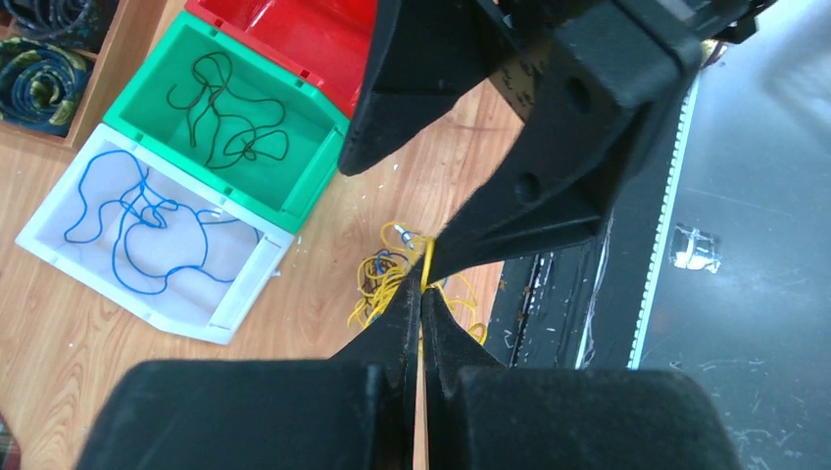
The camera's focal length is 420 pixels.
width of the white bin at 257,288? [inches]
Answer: roughly 4.7 inches
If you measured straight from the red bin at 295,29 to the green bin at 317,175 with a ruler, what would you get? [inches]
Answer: approx 6.9 inches
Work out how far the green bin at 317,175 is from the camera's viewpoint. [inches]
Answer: About 15.9 inches from the camera.
